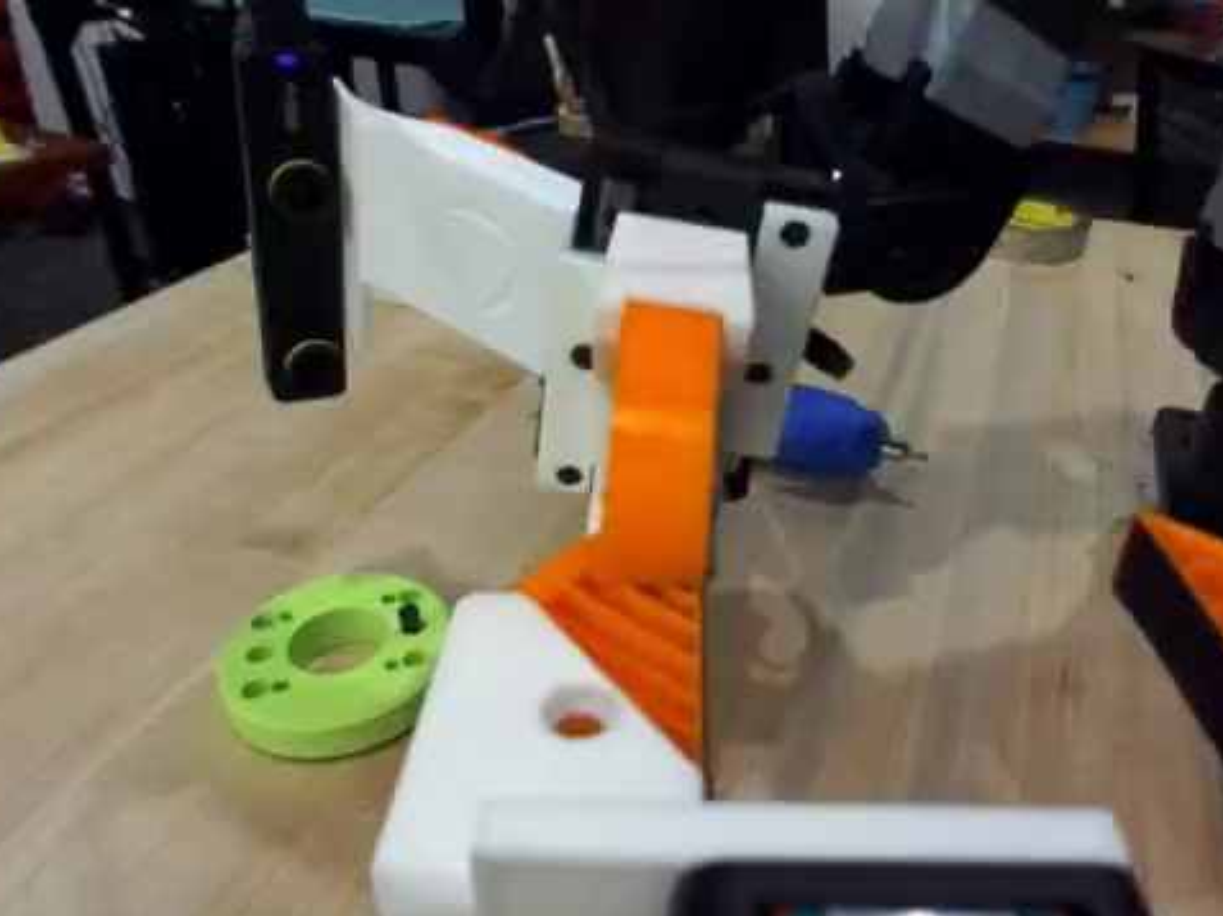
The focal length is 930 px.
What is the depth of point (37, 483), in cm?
48.5
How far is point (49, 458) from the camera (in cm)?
50.6
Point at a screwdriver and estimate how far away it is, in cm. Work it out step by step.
Location: (837, 445)
Opposite edges: (847, 477), (862, 406)
Apparent size = √((862 - 847)² + (477 - 406)²) = 73 px
True size ≈ 3.7 cm
Depth = focal length × true size / apparent size = 930 × 3.7 / 73 = 47.1 cm
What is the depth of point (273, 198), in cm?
28.9
